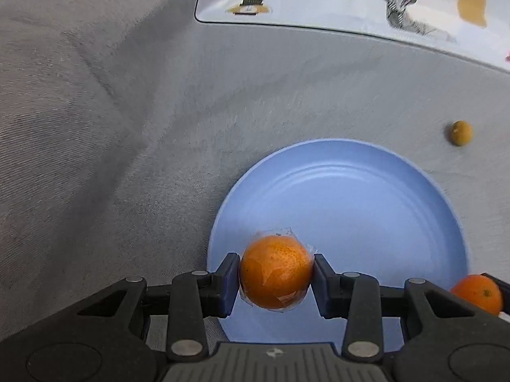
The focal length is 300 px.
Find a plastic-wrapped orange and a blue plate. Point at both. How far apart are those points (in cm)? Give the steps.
Plastic-wrapped orange: pixel (276, 271), depth ≈ 12.3 cm
Blue plate: pixel (346, 196), depth ≈ 23.9 cm
Gap in the image plane ≈ 6.3 cm
Depth gap = 23.9 − 12.3 = 11.6 cm
Distance = √(gap in the image plane² + depth gap²) = √(6.3² + 11.6²) = 13.2 cm
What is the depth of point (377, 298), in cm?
8.4
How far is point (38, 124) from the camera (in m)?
0.130
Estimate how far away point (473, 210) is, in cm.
24.7
